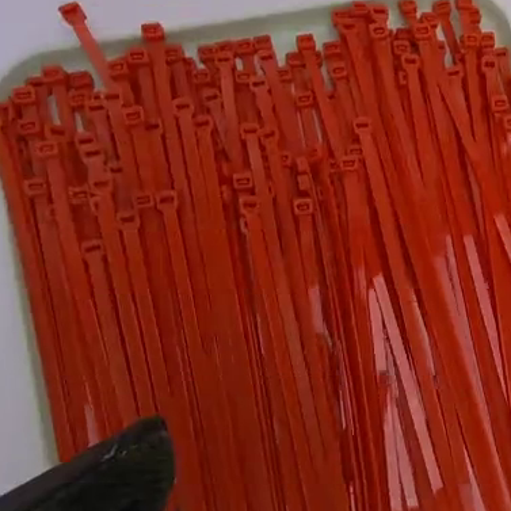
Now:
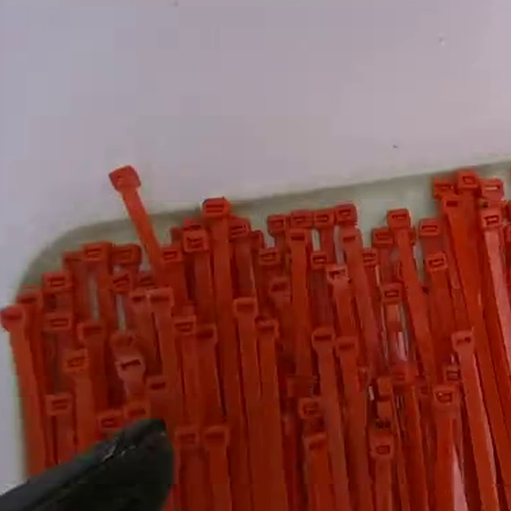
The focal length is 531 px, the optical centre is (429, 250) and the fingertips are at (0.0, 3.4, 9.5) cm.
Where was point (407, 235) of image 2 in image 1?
[313, 54]
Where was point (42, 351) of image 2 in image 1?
[17, 146]
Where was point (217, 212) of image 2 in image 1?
[153, 33]
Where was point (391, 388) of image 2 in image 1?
[307, 164]
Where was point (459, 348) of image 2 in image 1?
[360, 130]
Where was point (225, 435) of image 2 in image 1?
[174, 199]
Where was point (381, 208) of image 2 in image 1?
[291, 37]
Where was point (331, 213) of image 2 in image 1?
[250, 42]
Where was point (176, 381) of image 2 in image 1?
[131, 160]
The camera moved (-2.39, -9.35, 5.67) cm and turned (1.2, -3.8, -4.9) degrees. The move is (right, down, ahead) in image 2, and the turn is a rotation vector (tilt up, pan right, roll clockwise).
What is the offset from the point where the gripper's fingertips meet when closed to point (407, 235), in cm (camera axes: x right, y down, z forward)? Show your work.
Same point in image 1: (313, 54)
Lens distortion: small
With the camera's turn undone = (313, 54) rotated by (-1.2, 3.8, 4.9) degrees = (366, 61)
Disparity in y = 61 - 235 = -174 px
Pixels from centre = 61 - 250 = -189 px
Depth = (focal length × move down - pixels from centre × move ahead) / disparity = (531 × (-9.35) - (-189) × 5.67) / (-174) = (-4964.85 - (-1071.63)) / (-174) = -3893.22 / (-174) = 22.4 cm
Right of the camera = (x - centre x) × depth / focal length = (407 - 429) × 22.4 / 531 = -0.9 cm
Down from the camera = (y - centre y) × depth / focal length = (235 - 250) × 22.4 / 531 = -0.6 cm
Offset = (right, down, depth) - fingertips = (-0.9, -0.6, 22.4) - (0.0, 3.4, 9.5) = (-0.9, -4.0, 12.9) cm
If I closed now, would that point be between the fingertips? no
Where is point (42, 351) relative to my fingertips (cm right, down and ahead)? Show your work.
Same point in image 1: (17, 146)
Lens distortion: small
With the camera's turn undone = (17, 146) rotated by (-1.2, 3.8, 4.9) degrees = (82, 130)
Disparity in y = 130 - 351 = -221 px
Pixels from centre = 130 - 250 = -120 px
Depth = (focal length × move down - pixels from centre × move ahead) / disparity = (531 × (-9.35) - (-120) × 5.67) / (-221) = (-4964.85 - (-680.4)) / (-221) = -4284.45 / (-221) = 19.4 cm
Right of the camera ≈ -14.3 cm
Down from the camera ≈ 3.7 cm
Offset = (right, down, depth) - fingertips = (-14.3, 3.7, 19.4) - (0.0, 3.4, 9.5) = (-14.3, 0.3, 9.9) cm
If I closed now, would that point be between the fingertips? no
